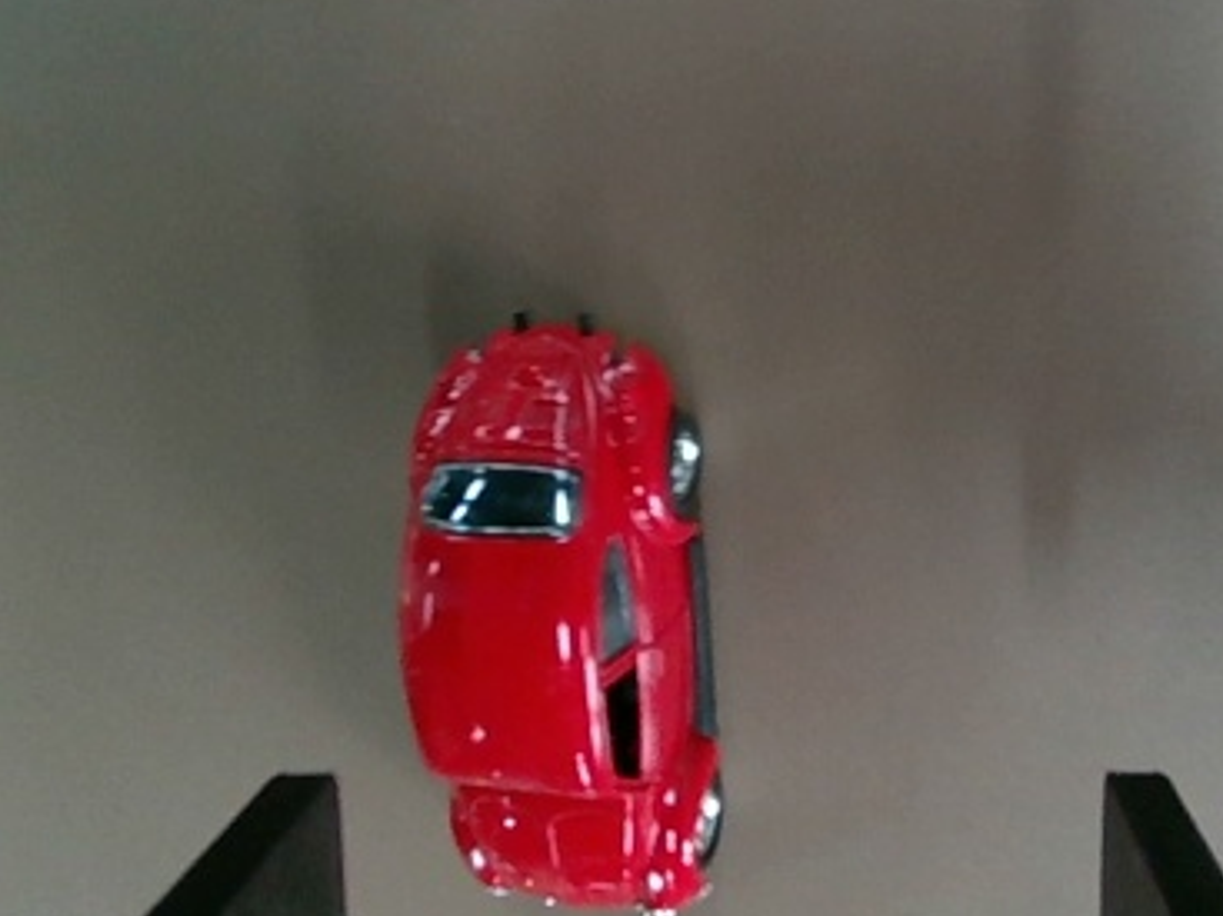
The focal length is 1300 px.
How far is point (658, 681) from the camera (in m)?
0.208
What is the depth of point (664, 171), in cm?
20.7
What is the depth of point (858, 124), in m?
0.197
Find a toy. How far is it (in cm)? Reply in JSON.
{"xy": [558, 621], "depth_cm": 19.4}
